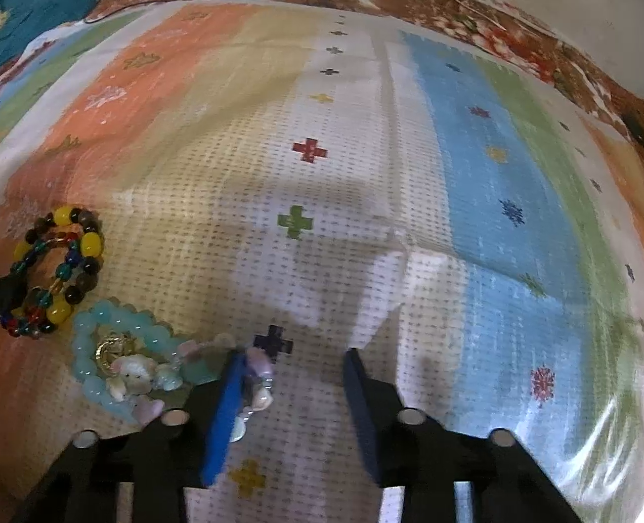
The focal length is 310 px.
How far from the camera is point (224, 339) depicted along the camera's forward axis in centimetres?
12.0

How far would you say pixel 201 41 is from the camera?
0.251 m

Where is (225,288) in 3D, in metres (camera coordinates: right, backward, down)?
(-0.042, -0.130, 0.011)

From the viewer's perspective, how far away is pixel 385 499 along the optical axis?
93 millimetres

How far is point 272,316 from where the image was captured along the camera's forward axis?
127mm

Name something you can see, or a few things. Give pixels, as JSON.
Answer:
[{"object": "bead bracelet", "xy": [61, 273]}]

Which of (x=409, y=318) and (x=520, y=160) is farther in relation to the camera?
(x=520, y=160)

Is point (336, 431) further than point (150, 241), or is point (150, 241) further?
point (150, 241)

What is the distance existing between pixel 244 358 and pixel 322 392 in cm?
3.3

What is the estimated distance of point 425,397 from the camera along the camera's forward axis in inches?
4.56

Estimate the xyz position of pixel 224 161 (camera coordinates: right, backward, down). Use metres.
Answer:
(-0.054, -0.162, -0.057)

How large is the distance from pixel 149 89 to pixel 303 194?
0.584 feet

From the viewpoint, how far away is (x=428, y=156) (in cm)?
19.0

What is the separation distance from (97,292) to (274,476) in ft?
0.384

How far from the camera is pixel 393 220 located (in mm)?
155

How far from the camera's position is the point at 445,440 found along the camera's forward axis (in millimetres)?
61

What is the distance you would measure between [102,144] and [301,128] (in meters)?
0.139

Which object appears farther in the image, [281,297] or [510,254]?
[510,254]
